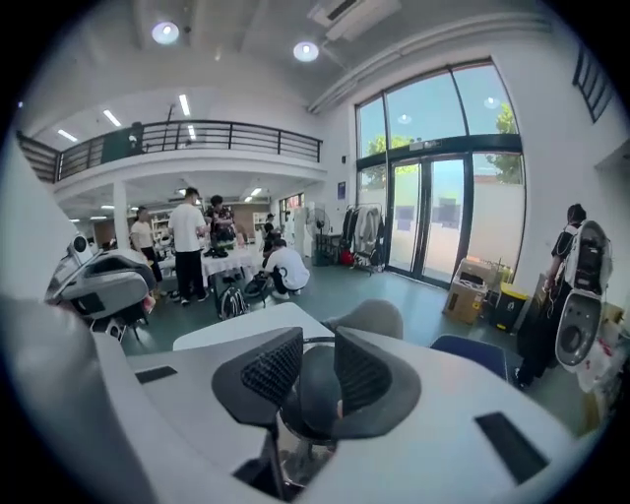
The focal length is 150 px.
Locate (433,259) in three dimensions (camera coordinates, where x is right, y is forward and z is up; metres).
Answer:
(2.704, 2.884, -0.089)

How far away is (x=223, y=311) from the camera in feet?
5.747

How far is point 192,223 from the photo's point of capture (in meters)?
2.072

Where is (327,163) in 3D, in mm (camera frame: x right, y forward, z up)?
(421, 4893, 3339)

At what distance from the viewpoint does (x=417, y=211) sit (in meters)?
3.025

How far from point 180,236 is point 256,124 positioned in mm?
4146

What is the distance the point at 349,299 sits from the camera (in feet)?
8.709

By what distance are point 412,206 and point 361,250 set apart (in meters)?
1.784

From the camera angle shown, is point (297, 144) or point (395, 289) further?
point (297, 144)

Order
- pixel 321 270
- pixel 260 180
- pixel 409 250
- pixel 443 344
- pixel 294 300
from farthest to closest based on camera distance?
pixel 260 180 → pixel 321 270 → pixel 409 250 → pixel 294 300 → pixel 443 344

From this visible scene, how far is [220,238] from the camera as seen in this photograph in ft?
8.786

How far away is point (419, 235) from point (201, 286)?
4752mm

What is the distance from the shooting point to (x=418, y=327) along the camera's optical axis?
5.864ft

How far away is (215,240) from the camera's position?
2.690 m

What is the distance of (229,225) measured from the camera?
280.6cm

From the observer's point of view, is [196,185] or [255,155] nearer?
[255,155]

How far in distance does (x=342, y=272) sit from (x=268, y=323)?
3.479 m
